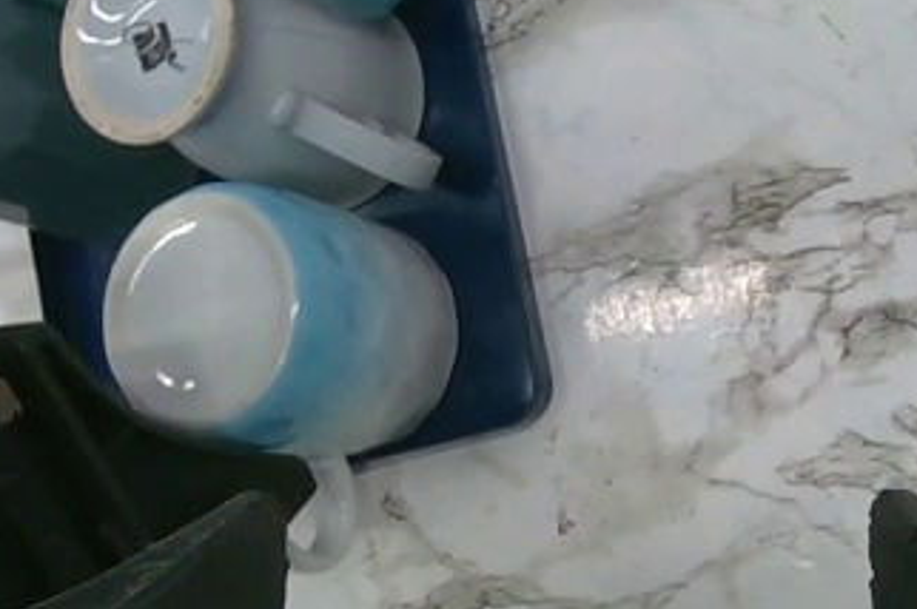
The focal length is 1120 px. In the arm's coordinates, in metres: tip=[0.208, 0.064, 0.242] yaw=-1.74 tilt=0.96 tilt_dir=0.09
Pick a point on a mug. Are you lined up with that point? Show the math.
Mug: pixel (192, 52)
Going straight down, the gripper lands at: (848, 453)
Offset right in the image ≈ -0.184 m
Offset up in the image ≈ 0.127 m
Image right, in the arm's axes = (cos(yaw), sin(yaw)) = (cos(-1.74), sin(-1.74)) = (-0.168, -0.986)
Image up, in the arm's axes = (-sin(yaw), cos(yaw)) = (0.986, -0.168)
Move = offset right * image right + offset up * image up = -0.184 * (-0.168, -0.986) + 0.127 * (0.986, -0.168) = (0.156, 0.160) m
Goal = tip + move = (0.208, 0.064) + (0.156, 0.160) = (0.364, 0.224) m
Length of the move = sqrt(0.156^2 + 0.160^2) = 0.223 m
Lined up (within 0.02 m)? 0.223 >= 0.02, so no
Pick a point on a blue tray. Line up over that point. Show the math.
Blue tray: pixel (462, 220)
Going straight down, the gripper lands at: (848, 453)
Offset right in the image ≈ -0.137 m
Offset up in the image ≈ 0.085 m
Image right, in the arm's axes = (cos(yaw), sin(yaw)) = (cos(-1.74), sin(-1.74)) = (-0.168, -0.986)
Image up, in the arm's axes = (-sin(yaw), cos(yaw)) = (0.986, -0.168)
Move = offset right * image right + offset up * image up = -0.137 * (-0.168, -0.986) + 0.085 * (0.986, -0.168) = (0.107, 0.121) m
Goal = tip + move = (0.208, 0.064) + (0.107, 0.121) = (0.315, 0.185) m
Length of the move = sqrt(0.107^2 + 0.121^2) = 0.162 m
Lined up already (within 0.02 m)? 0.162 >= 0.02, so no
